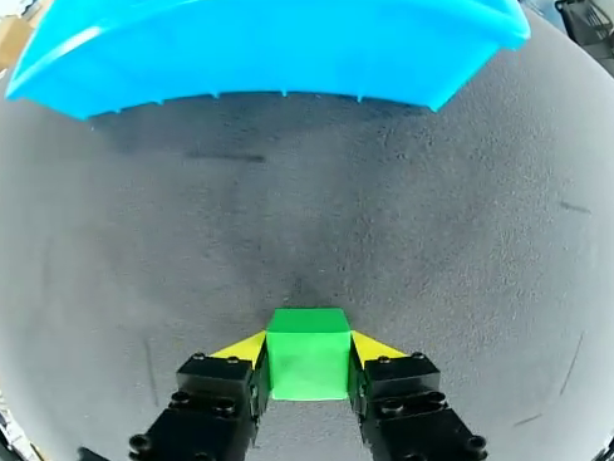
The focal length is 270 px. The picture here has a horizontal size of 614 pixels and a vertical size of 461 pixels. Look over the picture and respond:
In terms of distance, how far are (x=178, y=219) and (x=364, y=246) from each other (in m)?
0.084

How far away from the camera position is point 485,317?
104 mm

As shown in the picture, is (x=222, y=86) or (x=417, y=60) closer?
(x=417, y=60)

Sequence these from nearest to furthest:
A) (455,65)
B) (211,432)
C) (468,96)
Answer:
(211,432)
(455,65)
(468,96)

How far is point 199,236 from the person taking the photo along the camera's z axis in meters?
0.112

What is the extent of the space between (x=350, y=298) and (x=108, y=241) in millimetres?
130

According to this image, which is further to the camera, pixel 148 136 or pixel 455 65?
pixel 148 136

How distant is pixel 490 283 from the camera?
0.340ft

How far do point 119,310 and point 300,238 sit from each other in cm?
11.0

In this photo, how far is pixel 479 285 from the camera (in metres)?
0.104

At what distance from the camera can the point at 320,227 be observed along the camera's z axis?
109 millimetres

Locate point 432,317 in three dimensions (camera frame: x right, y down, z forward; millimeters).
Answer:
(56, 39, 106)

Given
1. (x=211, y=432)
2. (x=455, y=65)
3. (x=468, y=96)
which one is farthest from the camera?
(x=468, y=96)

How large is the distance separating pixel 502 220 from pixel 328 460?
0.528 feet

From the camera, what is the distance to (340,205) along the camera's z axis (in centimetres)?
10.8

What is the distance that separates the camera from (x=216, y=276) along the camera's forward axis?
0.112m

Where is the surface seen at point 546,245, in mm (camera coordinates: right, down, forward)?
(131, 7, 101)

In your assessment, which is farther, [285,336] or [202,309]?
[202,309]

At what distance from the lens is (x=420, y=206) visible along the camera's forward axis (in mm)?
106

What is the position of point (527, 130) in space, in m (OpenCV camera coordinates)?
(0.121, -0.058, 0.101)

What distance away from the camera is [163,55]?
2.87 inches

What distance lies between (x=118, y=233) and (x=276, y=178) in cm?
9.0

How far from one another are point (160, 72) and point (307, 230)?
0.311ft
